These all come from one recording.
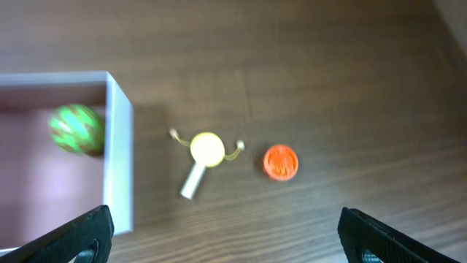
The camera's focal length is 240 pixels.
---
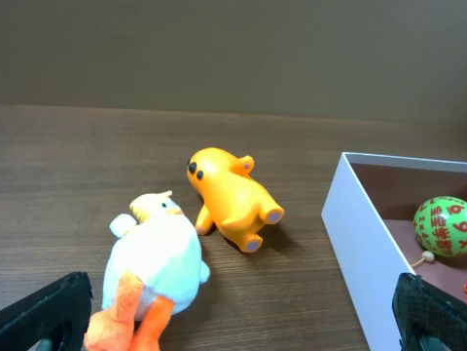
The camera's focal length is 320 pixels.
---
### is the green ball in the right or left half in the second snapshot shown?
right

